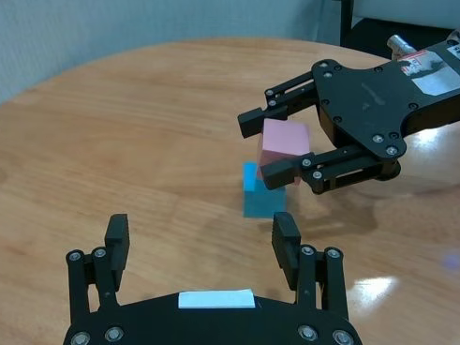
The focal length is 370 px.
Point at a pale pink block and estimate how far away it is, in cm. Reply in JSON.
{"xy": [285, 138], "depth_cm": 23.9}
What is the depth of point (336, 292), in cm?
12.5
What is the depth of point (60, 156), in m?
0.365
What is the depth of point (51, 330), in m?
0.229
